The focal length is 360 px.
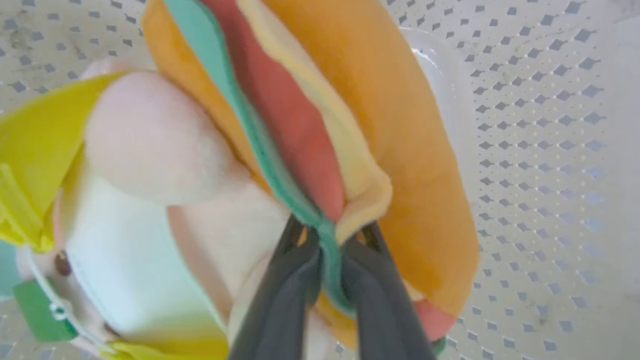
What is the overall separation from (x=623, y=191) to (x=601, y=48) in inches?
2.60

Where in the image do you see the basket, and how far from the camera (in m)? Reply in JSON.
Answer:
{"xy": [534, 142], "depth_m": 0.206}

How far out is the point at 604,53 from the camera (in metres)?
0.15

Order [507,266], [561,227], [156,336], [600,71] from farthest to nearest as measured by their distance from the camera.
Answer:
[507,266] > [561,227] > [600,71] > [156,336]

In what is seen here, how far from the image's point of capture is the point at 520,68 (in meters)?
0.20

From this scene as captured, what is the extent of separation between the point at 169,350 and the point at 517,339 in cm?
17.5

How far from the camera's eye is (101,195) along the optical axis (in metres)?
0.11

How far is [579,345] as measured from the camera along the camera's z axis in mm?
161

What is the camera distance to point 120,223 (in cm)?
11.1

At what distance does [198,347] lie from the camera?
0.392 feet

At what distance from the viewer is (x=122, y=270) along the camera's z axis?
11.2 centimetres

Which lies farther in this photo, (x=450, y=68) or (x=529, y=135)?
(x=450, y=68)

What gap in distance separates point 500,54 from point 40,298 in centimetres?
24.9

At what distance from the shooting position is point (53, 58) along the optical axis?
0.19 m

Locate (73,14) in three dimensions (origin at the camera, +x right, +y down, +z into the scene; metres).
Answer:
(-0.122, -0.082, 0.180)

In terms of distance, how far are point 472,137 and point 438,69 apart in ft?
0.18

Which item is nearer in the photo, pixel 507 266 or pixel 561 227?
pixel 561 227

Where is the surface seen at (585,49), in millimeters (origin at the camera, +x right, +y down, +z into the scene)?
(125, -62, 159)
